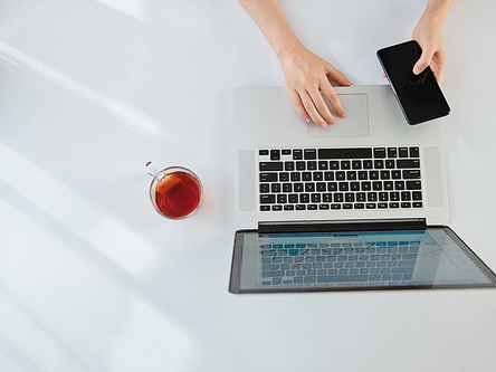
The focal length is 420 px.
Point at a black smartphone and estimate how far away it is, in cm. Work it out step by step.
Location: (412, 85)
Endpoints: (391, 46), (432, 118)
Apparent size = sqrt((432 - 391)^2 + (118 - 46)^2) = 83 px
Real size: about 13.5 cm
Distance from the camera = focal length * real size / apparent size = 420 * 13.5 / 83 = 68.3 cm
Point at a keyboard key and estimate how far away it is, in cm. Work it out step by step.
Location: (345, 153)
Endpoints: (318, 153), (371, 153)
Apparent size = 371 - 318 = 53 px
Real size: about 8.5 cm
Distance from the camera = focal length * real size / apparent size = 420 * 8.5 / 53 = 67.4 cm
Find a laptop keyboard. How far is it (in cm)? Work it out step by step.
Location: (340, 179)
Endpoints: (259, 180), (420, 178)
Apparent size = sqrt((420 - 259)^2 + (180 - 178)^2) = 161 px
Real size: about 25.8 cm
Distance from the camera = focal length * real size / apparent size = 420 * 25.8 / 161 = 67.3 cm
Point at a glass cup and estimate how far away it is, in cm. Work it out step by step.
Location: (175, 191)
Endpoints: (148, 163), (196, 211)
Apparent size = sqrt((196 - 148)^2 + (211 - 163)^2) = 68 px
Real size: about 11.1 cm
Distance from the camera = focal length * real size / apparent size = 420 * 11.1 / 68 = 68.6 cm
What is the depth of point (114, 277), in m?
0.67
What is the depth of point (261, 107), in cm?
68.8
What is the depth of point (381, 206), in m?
0.66
